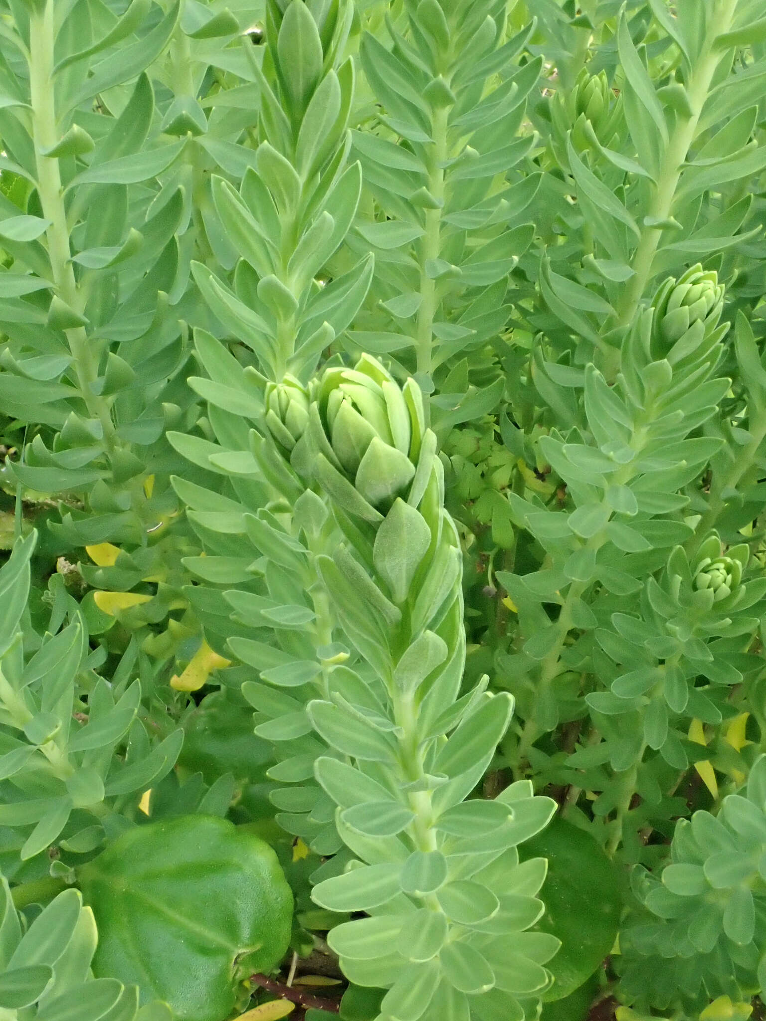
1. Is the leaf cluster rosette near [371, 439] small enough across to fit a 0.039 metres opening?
Yep
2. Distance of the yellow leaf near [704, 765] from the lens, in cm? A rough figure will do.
53 centimetres
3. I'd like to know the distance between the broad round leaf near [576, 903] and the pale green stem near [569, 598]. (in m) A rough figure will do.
0.10 metres
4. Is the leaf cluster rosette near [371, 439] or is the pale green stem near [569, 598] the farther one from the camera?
The pale green stem
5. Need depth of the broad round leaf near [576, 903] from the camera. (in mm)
479 millimetres
